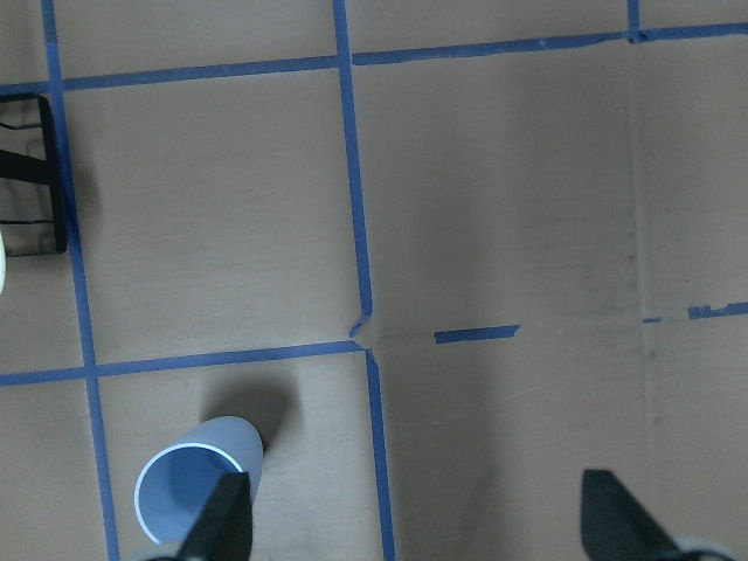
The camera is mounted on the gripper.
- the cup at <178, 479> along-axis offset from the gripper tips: 0.25 m
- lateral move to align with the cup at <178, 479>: 0.17 m left
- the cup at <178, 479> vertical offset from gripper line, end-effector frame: 0.12 m down
